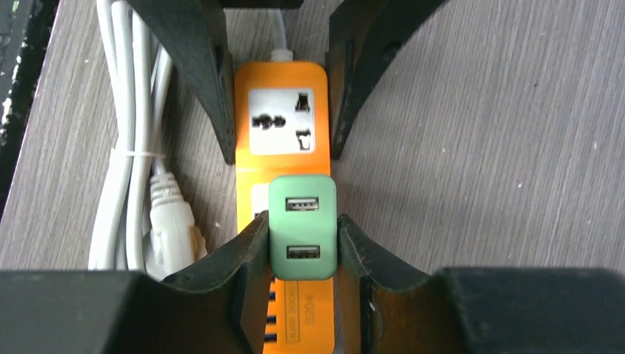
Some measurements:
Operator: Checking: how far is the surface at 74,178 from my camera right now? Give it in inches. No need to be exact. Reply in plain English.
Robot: The depth of the surface at 74,178 is 8 inches.
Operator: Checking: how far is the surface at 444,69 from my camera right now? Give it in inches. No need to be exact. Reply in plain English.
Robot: The depth of the surface at 444,69 is 8 inches.
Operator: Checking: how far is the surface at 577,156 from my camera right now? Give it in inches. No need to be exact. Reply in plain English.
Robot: The depth of the surface at 577,156 is 8 inches.
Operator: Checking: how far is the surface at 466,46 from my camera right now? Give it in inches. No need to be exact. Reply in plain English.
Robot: The depth of the surface at 466,46 is 8 inches.
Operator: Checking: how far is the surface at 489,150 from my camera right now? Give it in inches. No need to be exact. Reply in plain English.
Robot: The depth of the surface at 489,150 is 8 inches.
